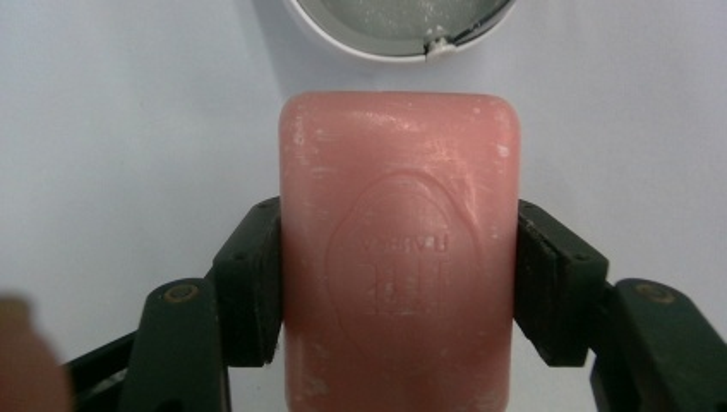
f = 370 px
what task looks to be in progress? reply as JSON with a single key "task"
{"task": "picking up or moving a bar of soap"}
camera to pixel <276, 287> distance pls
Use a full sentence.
The estimated depth of pixel <276, 287> from the camera is 81 mm.
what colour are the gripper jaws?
The gripper jaws are black.
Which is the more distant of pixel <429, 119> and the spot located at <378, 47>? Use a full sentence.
When pixel <429, 119> and the spot located at <378, 47> are compared by camera distance, the farther is the spot located at <378, 47>.
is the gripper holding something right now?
Yes, it is.
